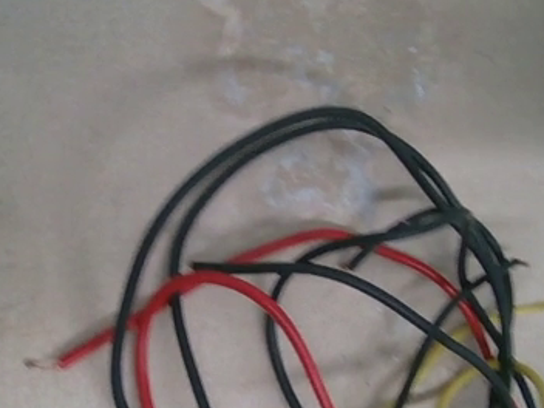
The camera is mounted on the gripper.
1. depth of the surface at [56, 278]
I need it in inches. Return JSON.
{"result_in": 5.8}
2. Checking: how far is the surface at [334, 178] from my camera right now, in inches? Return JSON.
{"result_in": 7.5}
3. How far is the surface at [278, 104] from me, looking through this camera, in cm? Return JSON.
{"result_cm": 18.2}
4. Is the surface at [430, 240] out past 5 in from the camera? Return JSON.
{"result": true}
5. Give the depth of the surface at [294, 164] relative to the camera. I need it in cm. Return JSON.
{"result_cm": 18.4}
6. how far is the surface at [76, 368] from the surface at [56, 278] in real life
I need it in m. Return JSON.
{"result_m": 0.024}
